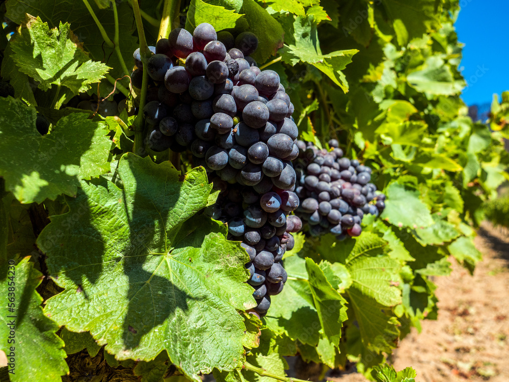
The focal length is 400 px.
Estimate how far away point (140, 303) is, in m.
0.249
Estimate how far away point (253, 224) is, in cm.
27.9
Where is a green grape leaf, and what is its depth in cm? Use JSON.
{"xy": [54, 57], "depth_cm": 26.5}
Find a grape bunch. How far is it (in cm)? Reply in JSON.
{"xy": [230, 139], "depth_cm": 26.6}
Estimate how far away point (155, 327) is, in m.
0.246
